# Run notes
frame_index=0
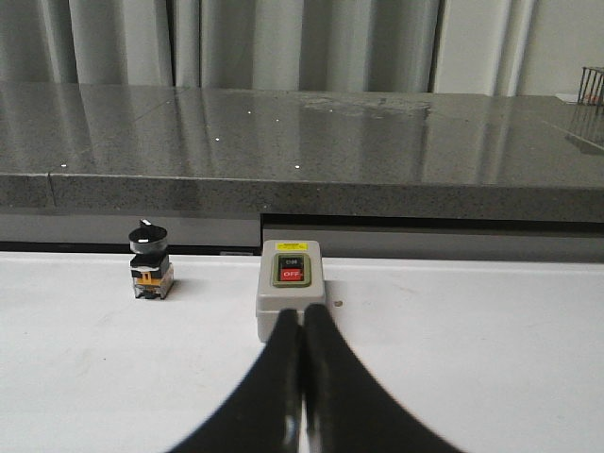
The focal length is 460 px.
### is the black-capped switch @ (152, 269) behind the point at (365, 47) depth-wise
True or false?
false

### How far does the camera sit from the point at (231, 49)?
1.080 m or so.

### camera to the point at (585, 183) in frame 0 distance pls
0.507 m, roughly.

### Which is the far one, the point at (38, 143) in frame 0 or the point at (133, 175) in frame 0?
My answer is the point at (38, 143) in frame 0.

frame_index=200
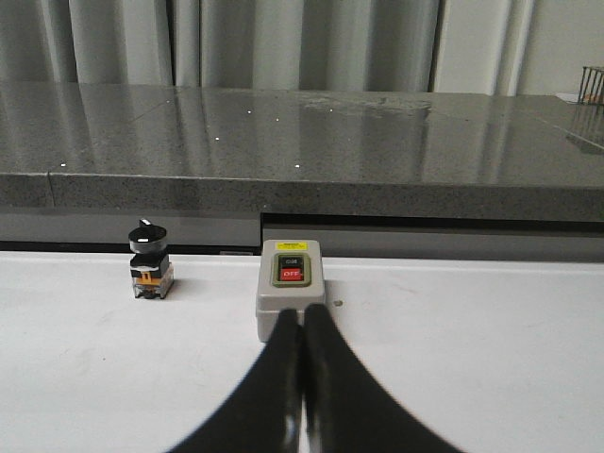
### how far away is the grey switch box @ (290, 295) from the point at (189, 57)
Best guess: 0.830 m.

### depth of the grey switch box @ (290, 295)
0.380 m from the camera.

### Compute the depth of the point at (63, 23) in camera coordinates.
1.046 m from the camera.

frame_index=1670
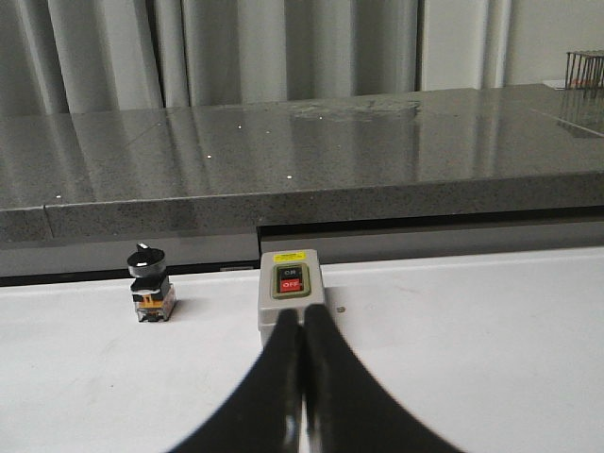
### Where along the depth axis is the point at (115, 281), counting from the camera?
Roughly 0.534 m.

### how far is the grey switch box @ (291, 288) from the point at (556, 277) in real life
Close to 0.288 m.

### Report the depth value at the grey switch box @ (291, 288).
About 0.401 m from the camera.

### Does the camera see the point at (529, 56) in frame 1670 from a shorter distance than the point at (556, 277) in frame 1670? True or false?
false

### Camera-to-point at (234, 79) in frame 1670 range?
Looks like 1.131 m.

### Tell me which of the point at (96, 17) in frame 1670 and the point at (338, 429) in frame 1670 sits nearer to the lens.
The point at (338, 429) in frame 1670 is closest.

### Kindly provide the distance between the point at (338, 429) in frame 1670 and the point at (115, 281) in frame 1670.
Approximately 0.517 m.

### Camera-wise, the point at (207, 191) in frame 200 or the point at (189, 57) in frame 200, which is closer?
The point at (207, 191) in frame 200.

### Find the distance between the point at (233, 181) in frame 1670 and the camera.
Its depth is about 0.545 m.

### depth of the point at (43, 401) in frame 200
0.335 m.

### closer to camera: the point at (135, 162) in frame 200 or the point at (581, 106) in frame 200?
Looks like the point at (135, 162) in frame 200.

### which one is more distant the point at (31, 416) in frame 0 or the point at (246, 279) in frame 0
My answer is the point at (246, 279) in frame 0.

